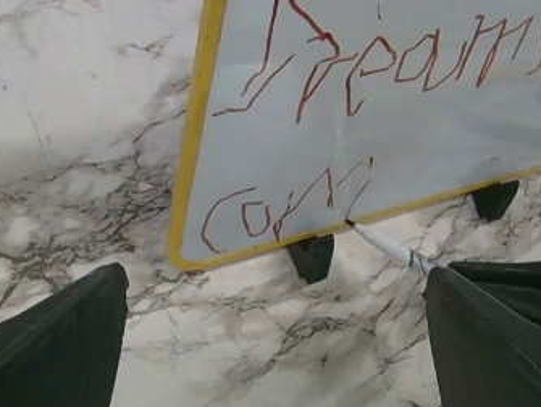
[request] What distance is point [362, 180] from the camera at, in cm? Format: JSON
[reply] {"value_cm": 30.9}
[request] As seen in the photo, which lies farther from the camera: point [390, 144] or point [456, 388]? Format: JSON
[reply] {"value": "point [390, 144]"}
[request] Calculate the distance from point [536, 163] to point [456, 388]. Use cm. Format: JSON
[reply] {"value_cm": 32.1}
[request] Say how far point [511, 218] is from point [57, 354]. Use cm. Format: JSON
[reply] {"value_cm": 37.5}
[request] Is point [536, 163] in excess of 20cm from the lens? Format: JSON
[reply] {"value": true}
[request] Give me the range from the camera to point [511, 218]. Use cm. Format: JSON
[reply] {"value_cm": 42.6}
